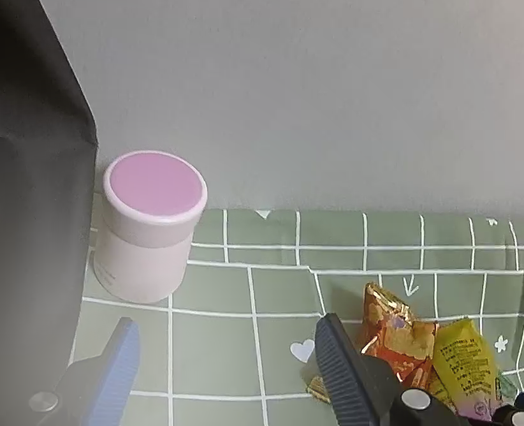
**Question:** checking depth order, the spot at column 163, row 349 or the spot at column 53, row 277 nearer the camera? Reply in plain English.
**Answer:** It looks like the spot at column 53, row 277 is nearer.

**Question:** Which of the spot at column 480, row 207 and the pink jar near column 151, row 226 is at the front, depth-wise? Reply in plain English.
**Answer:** Should be the pink jar near column 151, row 226.

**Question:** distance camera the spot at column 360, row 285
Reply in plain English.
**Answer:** Somewhere near 26.1 cm.

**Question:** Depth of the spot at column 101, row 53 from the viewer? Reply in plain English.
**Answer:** The spot at column 101, row 53 sits about 17.2 cm away.

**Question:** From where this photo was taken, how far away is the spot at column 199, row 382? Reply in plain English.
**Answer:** The camera is 18.2 cm from the spot at column 199, row 382.

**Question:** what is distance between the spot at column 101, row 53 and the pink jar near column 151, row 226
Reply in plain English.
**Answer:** Best guess: 9.1 cm.

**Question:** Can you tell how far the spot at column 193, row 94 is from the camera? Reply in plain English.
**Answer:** It's 19.8 cm away.

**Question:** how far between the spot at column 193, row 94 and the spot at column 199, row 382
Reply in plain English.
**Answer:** My estimate is 14.9 cm.

